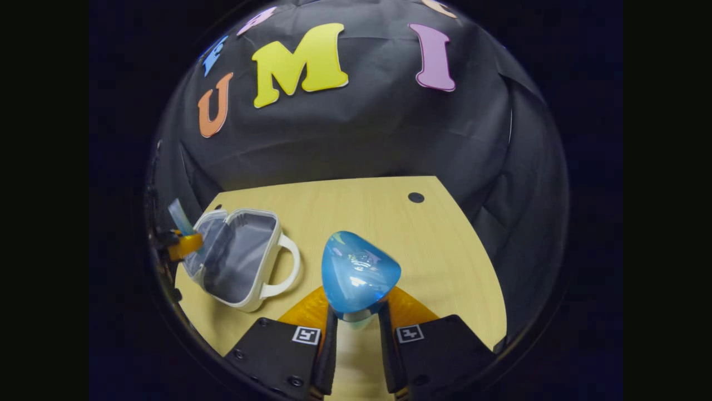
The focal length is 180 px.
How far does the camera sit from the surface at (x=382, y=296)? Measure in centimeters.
8cm, roughly.

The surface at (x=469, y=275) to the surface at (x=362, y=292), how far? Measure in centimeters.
Straight line: 41cm.

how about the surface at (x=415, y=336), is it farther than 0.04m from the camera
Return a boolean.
True

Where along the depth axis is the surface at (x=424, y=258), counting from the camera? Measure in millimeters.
The depth is 409mm.

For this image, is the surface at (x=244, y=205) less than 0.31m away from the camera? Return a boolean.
False

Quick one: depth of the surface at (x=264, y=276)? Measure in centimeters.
Approximately 33cm.

